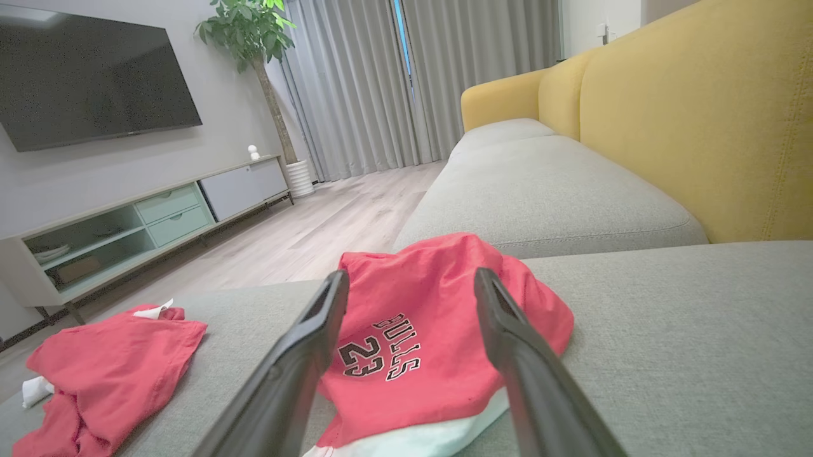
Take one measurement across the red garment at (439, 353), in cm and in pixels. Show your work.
True span ≈ 13.6 cm
Endpoints: (419, 242), (451, 418)
Span in the image = √((451 − 419)² + (418 − 242)²) = 179 px
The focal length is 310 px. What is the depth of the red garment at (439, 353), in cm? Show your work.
Depth = focal length × true span / span in the image = 310 × 13.6 / 179 = 23.6 cm
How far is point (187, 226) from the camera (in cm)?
204.5
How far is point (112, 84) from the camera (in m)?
1.884
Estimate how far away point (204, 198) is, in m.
2.161
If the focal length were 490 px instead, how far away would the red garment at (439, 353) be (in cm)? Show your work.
Depth = focal length × true span / span in the image = 490 × 13.6 / 179 = 37.2 cm
